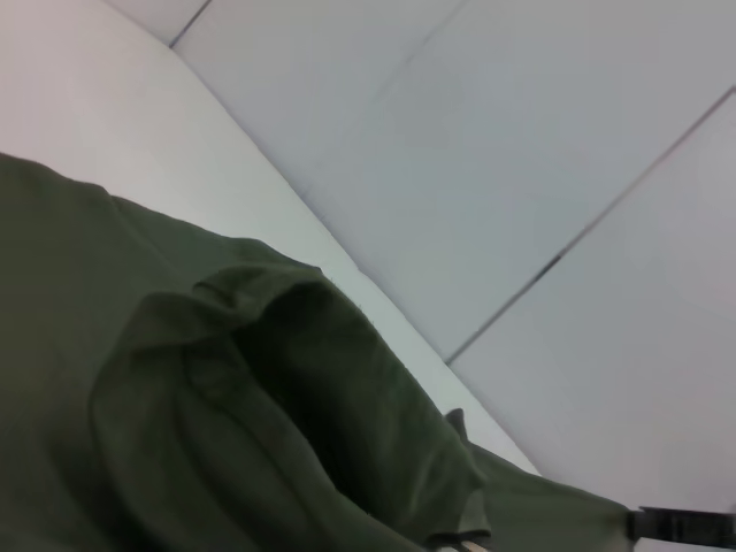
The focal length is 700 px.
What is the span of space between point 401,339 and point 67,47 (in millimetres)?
501

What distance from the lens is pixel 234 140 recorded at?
1.052 metres

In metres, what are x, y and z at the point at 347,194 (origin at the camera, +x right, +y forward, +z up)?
(-0.019, 1.088, 0.134)

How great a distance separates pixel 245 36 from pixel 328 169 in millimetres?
307

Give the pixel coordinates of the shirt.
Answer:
[230, 401]

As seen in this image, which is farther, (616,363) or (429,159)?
(429,159)

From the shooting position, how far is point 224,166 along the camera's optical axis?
878 mm

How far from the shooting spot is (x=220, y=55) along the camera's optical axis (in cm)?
123.5

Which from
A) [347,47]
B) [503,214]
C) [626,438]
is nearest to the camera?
[626,438]

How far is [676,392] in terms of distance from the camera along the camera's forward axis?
852 mm

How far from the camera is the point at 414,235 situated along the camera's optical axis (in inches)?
40.42

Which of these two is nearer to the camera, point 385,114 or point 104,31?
point 104,31

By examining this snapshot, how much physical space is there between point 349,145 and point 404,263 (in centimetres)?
21.9

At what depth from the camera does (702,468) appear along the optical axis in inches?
32.67

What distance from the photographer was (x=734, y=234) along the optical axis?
33.46 inches

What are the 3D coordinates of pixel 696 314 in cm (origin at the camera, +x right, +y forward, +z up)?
(40.6, 85.4, -4.1)

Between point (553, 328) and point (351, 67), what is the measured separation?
52.4 cm

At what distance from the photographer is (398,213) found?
1044 millimetres
